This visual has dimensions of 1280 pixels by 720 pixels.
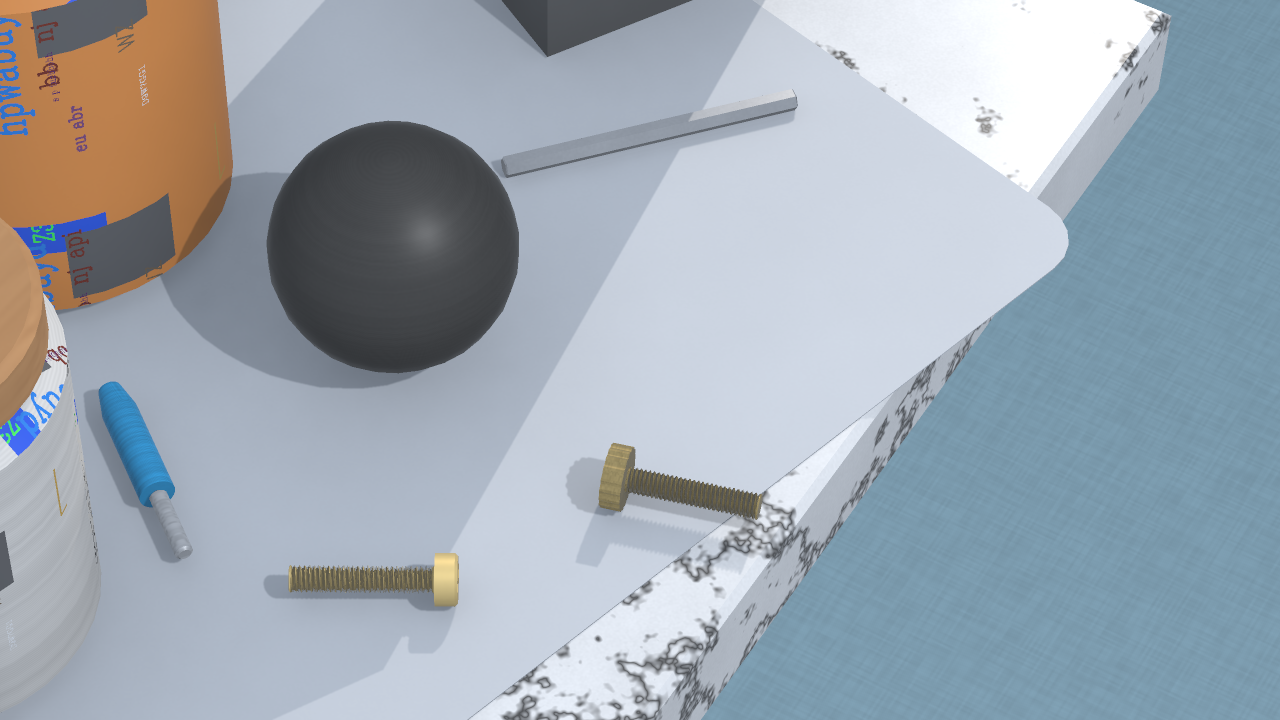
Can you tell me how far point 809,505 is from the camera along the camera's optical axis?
2.581ft

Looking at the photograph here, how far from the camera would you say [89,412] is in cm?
79.7

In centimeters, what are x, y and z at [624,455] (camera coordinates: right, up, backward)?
(-0.3, -2.1, -77.4)

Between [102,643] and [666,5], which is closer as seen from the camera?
[102,643]

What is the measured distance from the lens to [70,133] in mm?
770

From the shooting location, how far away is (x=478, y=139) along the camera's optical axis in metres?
0.856

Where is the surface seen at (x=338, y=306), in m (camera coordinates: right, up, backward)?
(-0.065, 0.012, -0.772)

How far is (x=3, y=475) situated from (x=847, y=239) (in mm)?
232

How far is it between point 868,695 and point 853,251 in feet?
3.345

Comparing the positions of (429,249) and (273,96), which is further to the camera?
(273,96)

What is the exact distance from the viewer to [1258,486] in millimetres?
1928

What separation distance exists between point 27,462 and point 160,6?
119 mm

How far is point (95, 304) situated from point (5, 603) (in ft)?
0.400

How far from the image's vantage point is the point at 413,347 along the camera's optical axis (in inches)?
30.64

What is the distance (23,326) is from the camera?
684mm

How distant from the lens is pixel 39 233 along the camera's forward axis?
2.592 ft

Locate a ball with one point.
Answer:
(393, 247)

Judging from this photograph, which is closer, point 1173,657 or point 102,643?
point 102,643
